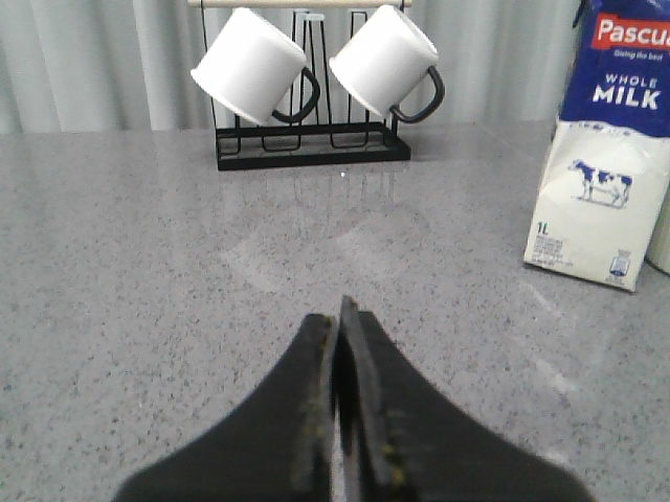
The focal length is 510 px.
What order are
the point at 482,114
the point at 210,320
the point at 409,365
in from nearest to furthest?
1. the point at 409,365
2. the point at 210,320
3. the point at 482,114

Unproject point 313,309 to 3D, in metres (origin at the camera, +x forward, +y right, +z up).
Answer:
(0.339, -0.015, -0.052)

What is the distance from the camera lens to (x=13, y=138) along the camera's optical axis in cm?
66.8

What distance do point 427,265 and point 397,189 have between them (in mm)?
151

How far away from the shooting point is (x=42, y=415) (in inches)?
10.11

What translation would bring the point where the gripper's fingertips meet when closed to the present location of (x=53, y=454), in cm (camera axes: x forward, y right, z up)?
(12.0, -12.8, -6.9)

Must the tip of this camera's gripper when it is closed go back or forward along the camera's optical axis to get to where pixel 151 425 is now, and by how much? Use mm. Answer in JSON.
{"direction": "forward", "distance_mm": 136}

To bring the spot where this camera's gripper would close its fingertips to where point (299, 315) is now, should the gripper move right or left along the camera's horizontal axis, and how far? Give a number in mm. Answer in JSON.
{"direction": "left", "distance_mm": 23}

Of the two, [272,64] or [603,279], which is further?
[272,64]

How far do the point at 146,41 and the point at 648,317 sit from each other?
63.0 centimetres

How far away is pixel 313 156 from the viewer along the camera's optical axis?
23.05 inches

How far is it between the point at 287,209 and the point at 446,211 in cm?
14.8

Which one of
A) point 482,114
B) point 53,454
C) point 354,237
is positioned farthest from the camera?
point 482,114

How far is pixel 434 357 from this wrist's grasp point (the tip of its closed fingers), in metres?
0.20

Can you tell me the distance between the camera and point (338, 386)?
0.11 m

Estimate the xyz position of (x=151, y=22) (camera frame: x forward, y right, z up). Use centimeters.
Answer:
(66.1, -23.4, 26.4)

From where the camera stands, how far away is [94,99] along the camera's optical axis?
27.37 inches

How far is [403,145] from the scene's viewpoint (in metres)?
0.62

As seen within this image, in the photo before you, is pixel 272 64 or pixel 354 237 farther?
pixel 272 64

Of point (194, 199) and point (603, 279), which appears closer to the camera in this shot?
point (603, 279)

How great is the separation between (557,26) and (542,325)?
0.58 metres

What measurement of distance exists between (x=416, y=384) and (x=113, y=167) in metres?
0.57

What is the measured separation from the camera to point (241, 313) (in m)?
0.33

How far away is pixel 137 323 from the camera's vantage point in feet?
1.06

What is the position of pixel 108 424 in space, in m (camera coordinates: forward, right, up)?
(0.253, -0.110, -0.094)

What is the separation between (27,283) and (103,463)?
184mm

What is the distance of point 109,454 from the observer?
0.24 metres
